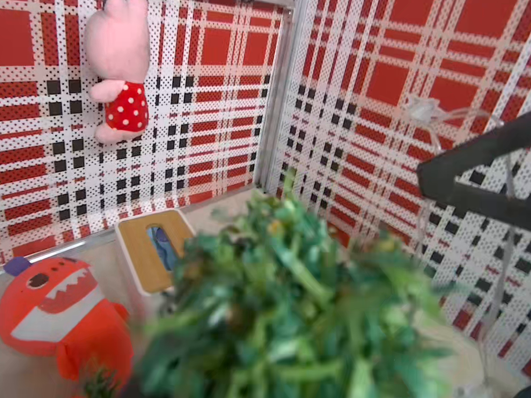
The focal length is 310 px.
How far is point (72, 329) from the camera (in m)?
0.369
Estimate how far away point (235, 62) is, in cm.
69.9
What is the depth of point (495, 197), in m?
0.147
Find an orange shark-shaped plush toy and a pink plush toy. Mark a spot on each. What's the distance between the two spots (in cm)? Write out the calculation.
Orange shark-shaped plush toy: at (57, 318), depth ~ 36.6 cm
Pink plush toy: at (118, 35), depth ~ 41.6 cm
Difference across the image ~ 33.6 cm
Depth difference = 41.6 - 36.6 = 5.0 cm
Straight-line distance = sqrt(difference across the image**2 + depth difference**2) = sqrt(33.6**2 + 5.0**2) = 34.0 cm
